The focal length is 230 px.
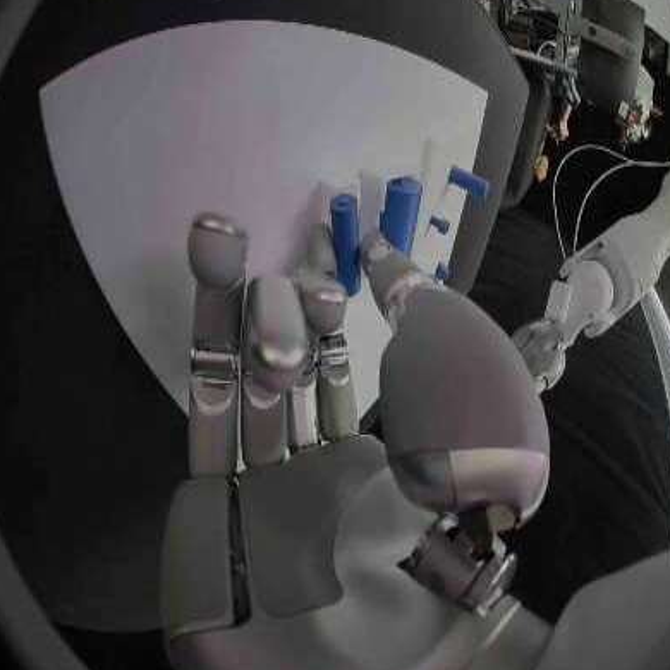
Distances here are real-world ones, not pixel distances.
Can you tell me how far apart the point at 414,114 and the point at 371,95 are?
4.8cm

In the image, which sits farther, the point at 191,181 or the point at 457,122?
the point at 457,122

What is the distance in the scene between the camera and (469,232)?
389 millimetres

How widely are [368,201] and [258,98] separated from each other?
0.295 ft

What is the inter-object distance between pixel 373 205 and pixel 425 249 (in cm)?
11.8

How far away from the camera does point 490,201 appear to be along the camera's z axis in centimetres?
41.7

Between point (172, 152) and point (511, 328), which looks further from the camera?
point (511, 328)

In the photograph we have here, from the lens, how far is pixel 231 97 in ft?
0.209

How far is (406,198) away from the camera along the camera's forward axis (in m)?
0.121

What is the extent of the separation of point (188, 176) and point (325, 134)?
6.7 cm

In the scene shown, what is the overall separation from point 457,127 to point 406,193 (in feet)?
0.437

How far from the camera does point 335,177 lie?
0.116 meters

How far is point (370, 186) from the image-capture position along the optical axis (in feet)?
0.444

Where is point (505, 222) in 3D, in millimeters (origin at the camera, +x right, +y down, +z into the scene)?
(1757, -901, 1844)

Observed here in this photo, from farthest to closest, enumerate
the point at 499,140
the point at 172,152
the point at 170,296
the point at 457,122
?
the point at 499,140
the point at 457,122
the point at 170,296
the point at 172,152

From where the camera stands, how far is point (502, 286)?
1.280 m

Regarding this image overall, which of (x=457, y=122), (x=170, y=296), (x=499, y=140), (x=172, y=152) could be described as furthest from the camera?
(x=499, y=140)

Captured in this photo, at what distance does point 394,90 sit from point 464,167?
172mm

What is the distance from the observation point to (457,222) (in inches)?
11.39

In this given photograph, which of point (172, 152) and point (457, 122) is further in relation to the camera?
point (457, 122)

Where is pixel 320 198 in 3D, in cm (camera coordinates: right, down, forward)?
(-0.9, -6.0, 11.7)

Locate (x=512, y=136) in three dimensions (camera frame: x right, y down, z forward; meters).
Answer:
(0.411, -0.365, 0.352)

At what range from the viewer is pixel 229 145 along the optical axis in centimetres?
7.4
